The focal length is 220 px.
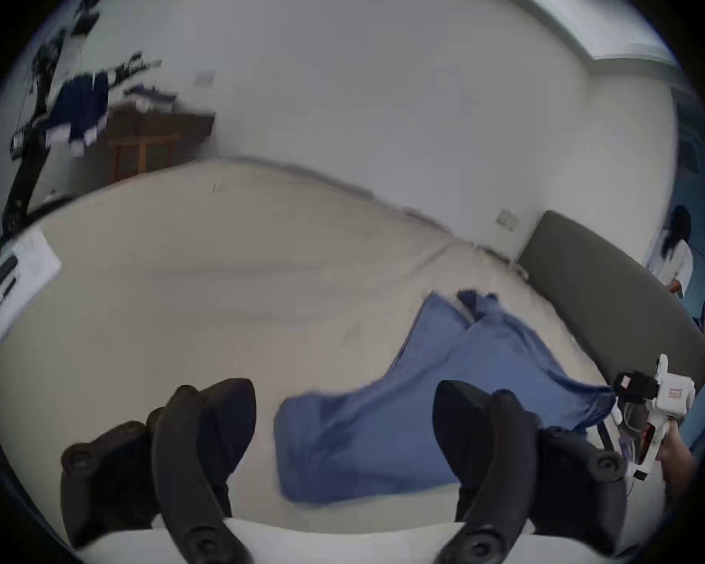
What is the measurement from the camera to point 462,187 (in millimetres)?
1144

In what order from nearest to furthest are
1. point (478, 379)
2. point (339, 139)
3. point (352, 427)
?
point (352, 427), point (478, 379), point (339, 139)

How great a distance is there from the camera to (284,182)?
2.768 feet

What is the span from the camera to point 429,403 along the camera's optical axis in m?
0.250

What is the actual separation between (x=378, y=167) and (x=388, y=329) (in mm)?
1083

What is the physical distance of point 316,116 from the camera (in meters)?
1.008

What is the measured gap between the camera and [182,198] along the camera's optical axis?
17.86 inches

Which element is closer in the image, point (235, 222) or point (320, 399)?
point (320, 399)

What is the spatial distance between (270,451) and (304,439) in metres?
0.034

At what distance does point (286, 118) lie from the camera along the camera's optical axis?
3.348ft

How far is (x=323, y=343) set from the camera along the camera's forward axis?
10.94 inches

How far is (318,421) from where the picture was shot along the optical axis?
191mm

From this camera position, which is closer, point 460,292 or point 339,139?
point 460,292

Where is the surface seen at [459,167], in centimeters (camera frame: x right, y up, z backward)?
(62.1, 65.6, -108.8)

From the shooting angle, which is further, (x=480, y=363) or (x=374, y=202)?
(x=374, y=202)

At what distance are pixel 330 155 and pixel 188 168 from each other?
2.476 ft

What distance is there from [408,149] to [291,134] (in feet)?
2.189

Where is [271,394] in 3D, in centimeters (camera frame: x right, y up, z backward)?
(-8.2, -11.4, -19.8)

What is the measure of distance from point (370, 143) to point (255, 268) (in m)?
1.073

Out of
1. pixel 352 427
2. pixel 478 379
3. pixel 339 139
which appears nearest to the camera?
pixel 352 427

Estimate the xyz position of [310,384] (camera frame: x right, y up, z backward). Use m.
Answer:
(-0.045, -0.112, -0.224)

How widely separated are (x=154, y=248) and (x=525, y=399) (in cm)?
72.4

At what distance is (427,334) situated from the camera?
0.366 metres
